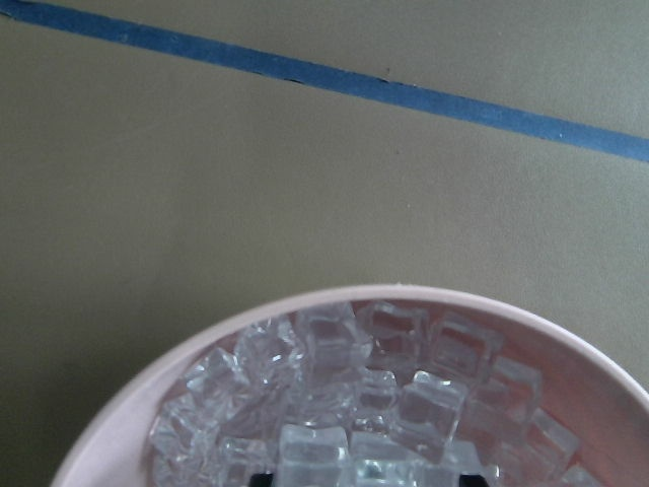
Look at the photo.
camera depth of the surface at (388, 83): 8.4 inches.
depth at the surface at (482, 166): 8.6 inches.
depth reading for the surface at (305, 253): 8.7 inches.
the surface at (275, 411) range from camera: 6.8 inches.
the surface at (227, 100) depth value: 8.4 inches.
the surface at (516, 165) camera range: 8.6 inches.
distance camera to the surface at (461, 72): 8.4 inches.
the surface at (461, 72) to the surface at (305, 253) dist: 4.3 inches.
